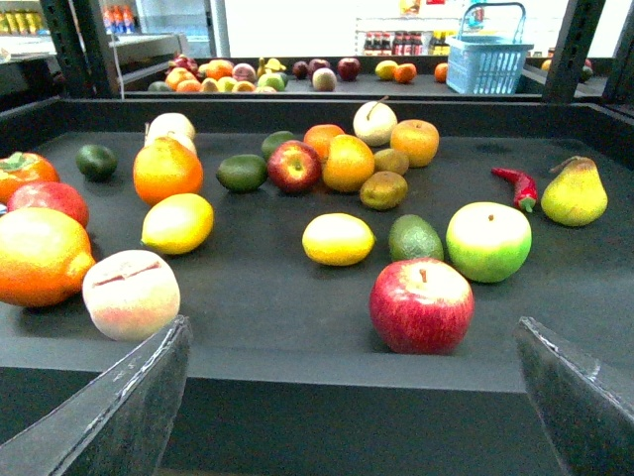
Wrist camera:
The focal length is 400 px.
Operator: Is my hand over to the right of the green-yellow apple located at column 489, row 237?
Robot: No
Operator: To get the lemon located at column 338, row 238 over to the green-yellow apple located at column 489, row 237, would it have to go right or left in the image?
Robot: right
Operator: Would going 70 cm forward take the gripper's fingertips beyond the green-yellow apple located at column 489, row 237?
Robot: Yes
